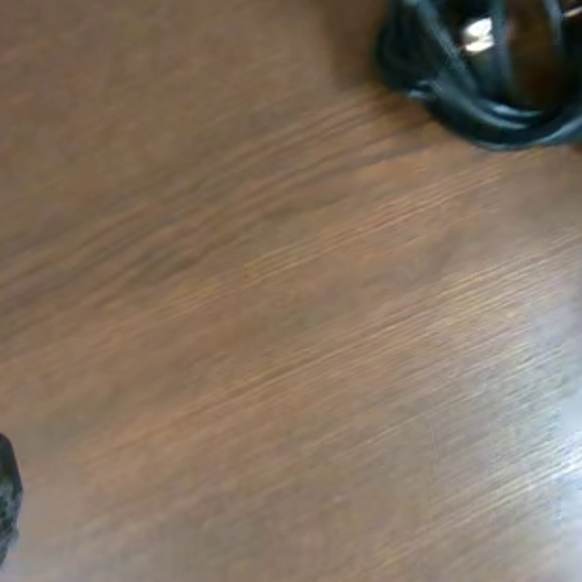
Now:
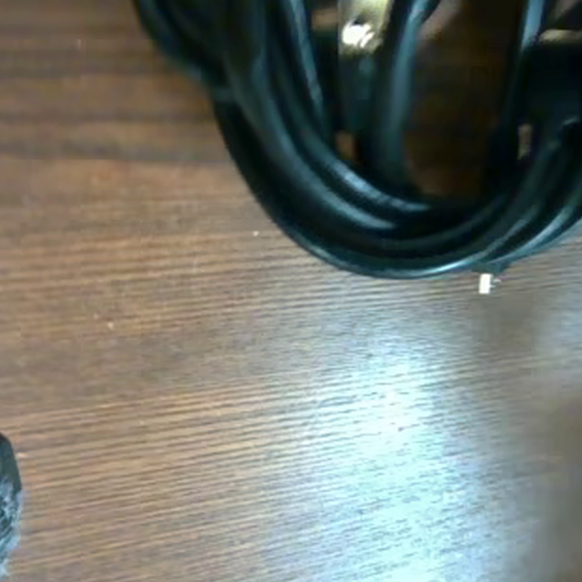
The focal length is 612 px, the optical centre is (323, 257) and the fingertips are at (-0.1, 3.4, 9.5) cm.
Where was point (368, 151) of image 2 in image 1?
[502, 93]
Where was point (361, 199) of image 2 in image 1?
[508, 116]
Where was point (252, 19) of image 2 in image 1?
[430, 57]
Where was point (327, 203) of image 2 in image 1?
[493, 123]
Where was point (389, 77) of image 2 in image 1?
[498, 56]
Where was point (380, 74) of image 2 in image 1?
[494, 57]
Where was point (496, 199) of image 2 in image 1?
[578, 95]
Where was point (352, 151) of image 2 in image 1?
[494, 98]
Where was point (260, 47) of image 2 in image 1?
[438, 69]
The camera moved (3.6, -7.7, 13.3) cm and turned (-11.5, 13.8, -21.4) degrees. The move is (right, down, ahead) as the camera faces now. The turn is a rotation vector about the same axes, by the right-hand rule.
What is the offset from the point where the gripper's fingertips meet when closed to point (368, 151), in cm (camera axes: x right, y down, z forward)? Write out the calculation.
Match in image 1: (502, 93)
Lens distortion: small
With the camera's turn undone = (502, 93) rotated by (11.5, -13.8, 21.4) degrees = (429, 20)
Disparity in y = 20 - 151 = -131 px
Pixels from centre = 20 - 257 = -237 px
Depth = (focal length * move down - pixels from centre * move ahead) / disparity = (612 * (-7.7) - (-237) * 13.3) / (-131) = (-4712.4 - (-3152.1)) / (-131) = -1560.3 / (-131) = 11.9 cm
Right of the camera = (x - centre x) * depth / focal length = (368 - 323) * 11.9 / 612 = 0.9 cm
Down from the camera = (y - centre y) * depth / focal length = (151 - 257) * 11.9 / 612 = -2.1 cm
Offset = (right, down, depth) - fingertips = (0.9, -2.1, 11.9) - (-0.1, 3.4, 9.5) = (1.0, -5.5, 2.4) cm
Between the fingers? no
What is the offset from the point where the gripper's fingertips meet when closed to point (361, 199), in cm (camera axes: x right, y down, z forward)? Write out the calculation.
Match in image 1: (508, 116)
Lens distortion: small
With the camera's turn undone = (508, 116) rotated by (11.5, -13.8, 21.4) degrees = (425, 45)
Disparity in y = 45 - 199 = -154 px
Pixels from centre = 45 - 257 = -212 px
Depth = (focal length * move down - pixels from centre * move ahead) / disparity = (612 * (-7.7) - (-212) * 13.3) / (-154) = (-4712.4 - (-2819.6)) / (-154) = -1892.8 / (-154) = 12.3 cm
Right of the camera = (x - centre x) * depth / focal length = (361 - 323) * 12.3 / 612 = 0.8 cm
Down from the camera = (y - centre y) * depth / focal length = (199 - 257) * 12.3 / 612 = -1.2 cm
Offset = (right, down, depth) - fingertips = (0.8, -1.2, 12.3) - (-0.1, 3.4, 9.5) = (0.9, -4.6, 2.8) cm
Between the fingers? no
